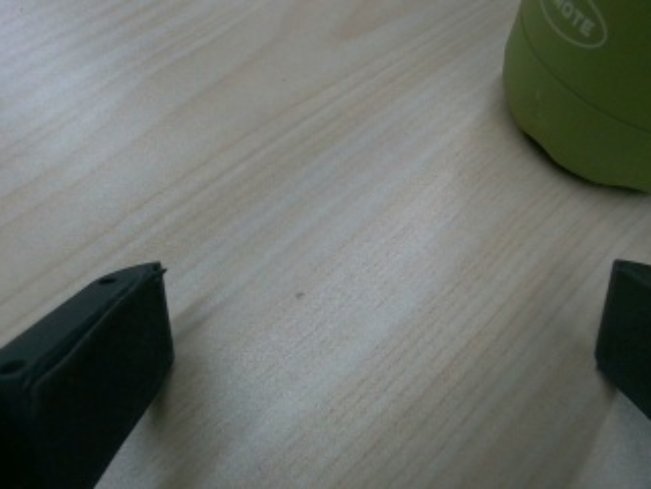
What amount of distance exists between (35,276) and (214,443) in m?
0.060

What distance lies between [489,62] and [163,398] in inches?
5.20

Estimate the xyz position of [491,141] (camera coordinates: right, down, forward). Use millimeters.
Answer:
(47, -29, 123)

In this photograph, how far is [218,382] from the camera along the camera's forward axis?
3.78 inches

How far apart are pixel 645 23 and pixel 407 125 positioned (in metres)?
0.061

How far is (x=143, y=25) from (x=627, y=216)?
0.159 metres

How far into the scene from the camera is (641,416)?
0.291 feet

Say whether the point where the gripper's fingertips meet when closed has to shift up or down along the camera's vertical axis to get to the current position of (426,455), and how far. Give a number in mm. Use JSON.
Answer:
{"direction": "down", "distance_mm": 35}

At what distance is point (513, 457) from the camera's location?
0.284 feet

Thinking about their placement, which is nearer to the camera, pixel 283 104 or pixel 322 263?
pixel 322 263

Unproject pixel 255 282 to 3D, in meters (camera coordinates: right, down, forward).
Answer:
(-0.017, 0.009, 0.106)

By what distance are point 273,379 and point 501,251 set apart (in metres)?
0.062

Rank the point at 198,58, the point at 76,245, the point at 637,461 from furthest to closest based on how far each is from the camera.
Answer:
the point at 198,58
the point at 76,245
the point at 637,461

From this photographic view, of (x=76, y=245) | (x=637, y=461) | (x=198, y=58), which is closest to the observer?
(x=637, y=461)

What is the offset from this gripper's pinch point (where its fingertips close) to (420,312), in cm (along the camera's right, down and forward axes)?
(0.6, 0.8, -1.2)

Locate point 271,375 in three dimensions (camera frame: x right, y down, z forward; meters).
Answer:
(-0.012, 0.028, 0.096)

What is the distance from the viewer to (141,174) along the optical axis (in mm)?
122

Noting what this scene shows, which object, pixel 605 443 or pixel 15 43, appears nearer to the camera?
pixel 605 443

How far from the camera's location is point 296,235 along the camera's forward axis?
11.2cm

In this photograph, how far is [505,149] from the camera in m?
0.122

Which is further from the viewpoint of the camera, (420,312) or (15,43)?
(15,43)

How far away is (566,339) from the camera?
97mm

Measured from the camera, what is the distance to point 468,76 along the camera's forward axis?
13.5cm

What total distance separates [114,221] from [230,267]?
3.4 centimetres

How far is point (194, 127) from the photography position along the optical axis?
0.129 m

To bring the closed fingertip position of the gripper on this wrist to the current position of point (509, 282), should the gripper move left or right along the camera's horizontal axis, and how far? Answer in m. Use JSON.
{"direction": "right", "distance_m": 0.029}

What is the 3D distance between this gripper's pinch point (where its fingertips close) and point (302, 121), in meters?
0.051
